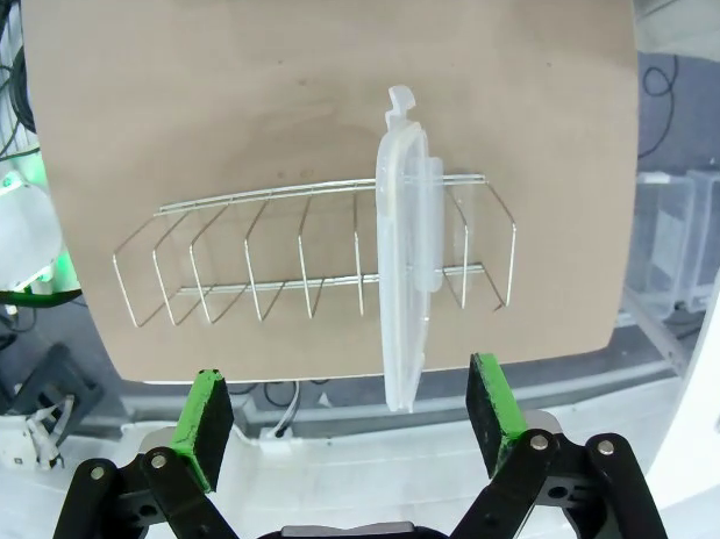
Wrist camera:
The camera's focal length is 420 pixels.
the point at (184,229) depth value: 0.380 m
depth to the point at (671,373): 1.516 m
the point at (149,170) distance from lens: 0.357 m
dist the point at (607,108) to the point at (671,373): 1.800 m
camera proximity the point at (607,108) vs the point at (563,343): The point at (607,108)
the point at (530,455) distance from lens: 0.085 m
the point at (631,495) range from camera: 0.070 m
